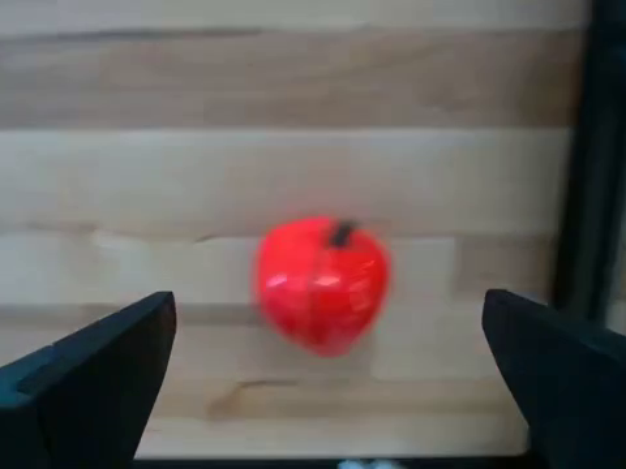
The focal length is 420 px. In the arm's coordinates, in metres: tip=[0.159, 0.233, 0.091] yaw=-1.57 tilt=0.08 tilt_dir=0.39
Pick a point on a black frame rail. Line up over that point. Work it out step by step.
Black frame rail: pixel (613, 196)
Going straight down, the gripper lands at: (322, 235)
Error right in the picture ≈ 0.141 m
Error up in the picture ≈ 0.011 m
Picture right, in the arm's axes = (cos(yaw), sin(yaw)) = (cos(-1.57), sin(-1.57)) = (0.001, -1.000)
Picture up, in the arm's axes = (-sin(yaw), cos(yaw)) = (1.000, 0.001)
Move = error right × picture right + error up × picture up = 0.141 × (0.001, -1.000) + 0.011 × (1.000, 0.001) = (0.011, -0.141) m
New position = tip + move = (0.159, 0.233) + (0.011, -0.141) = (0.170, 0.092) m
Length of the move = √(0.011² + (-0.141)²) = 0.141 m
Lined up before moving (within 0.02 m)? 0.141 ≥ 0.02, so no
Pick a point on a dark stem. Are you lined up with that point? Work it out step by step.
Dark stem: pixel (342, 233)
Going straight down, the gripper lands at: (322, 235)
Error right in the picture ≈ 0.009 m
Error up in the picture ≈ 0.000 m
Picture right, in the arm's axes = (cos(yaw), sin(yaw)) = (cos(-1.57), sin(-1.57)) = (0.001, -1.000)
Picture up, in the arm's axes = (-sin(yaw), cos(yaw)) = (1.000, 0.001)
Move = error right × picture right + error up × picture up = 0.009 × (0.001, -1.000) + 0.000 × (1.000, 0.001) = (0.000, -0.009) m
New position = tip + move = (0.159, 0.233) + (0.000, -0.009) = (0.159, 0.224) m
Length of the move = √(0.000² + (-0.009)²) = 0.009 m
Lined up (within 0.02 m)? 0.009 < 0.02, so yes
